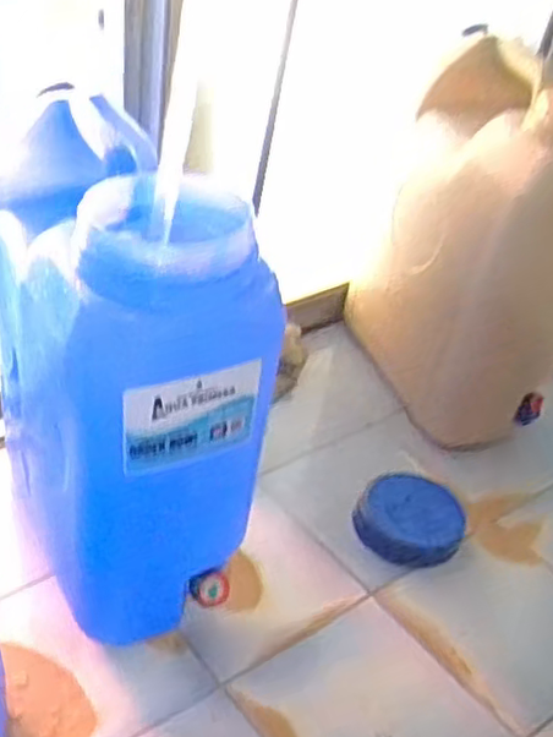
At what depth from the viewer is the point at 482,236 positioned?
909 mm

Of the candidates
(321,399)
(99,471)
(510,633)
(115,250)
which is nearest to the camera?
(115,250)

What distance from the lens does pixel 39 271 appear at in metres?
0.558

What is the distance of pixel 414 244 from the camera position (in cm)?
99.9

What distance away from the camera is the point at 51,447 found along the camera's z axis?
0.628m

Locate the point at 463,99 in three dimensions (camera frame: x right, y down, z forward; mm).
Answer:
(200, -290, 964)

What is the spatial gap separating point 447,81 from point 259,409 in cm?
55.9

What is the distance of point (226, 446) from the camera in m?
0.606

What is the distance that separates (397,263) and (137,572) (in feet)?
1.798

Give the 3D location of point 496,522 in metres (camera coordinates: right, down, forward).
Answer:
(0.254, 0.182, 0.949)

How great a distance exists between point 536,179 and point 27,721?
2.421 feet

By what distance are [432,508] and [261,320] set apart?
17.15 inches

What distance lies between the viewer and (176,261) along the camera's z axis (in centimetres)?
51.8

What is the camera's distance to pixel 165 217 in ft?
1.729

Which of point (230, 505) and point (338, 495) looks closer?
point (230, 505)

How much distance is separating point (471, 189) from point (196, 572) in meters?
0.504

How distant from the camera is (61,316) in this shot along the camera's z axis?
1.741 feet

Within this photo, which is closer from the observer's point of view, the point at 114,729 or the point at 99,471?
the point at 99,471

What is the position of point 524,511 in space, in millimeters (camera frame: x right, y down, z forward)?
(282, 167, 941)

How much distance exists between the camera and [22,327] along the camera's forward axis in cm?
60.9

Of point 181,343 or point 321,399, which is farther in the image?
point 321,399

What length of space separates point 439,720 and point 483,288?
46.0 centimetres

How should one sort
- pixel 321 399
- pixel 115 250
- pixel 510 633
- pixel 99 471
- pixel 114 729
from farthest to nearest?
pixel 321 399 → pixel 510 633 → pixel 114 729 → pixel 99 471 → pixel 115 250
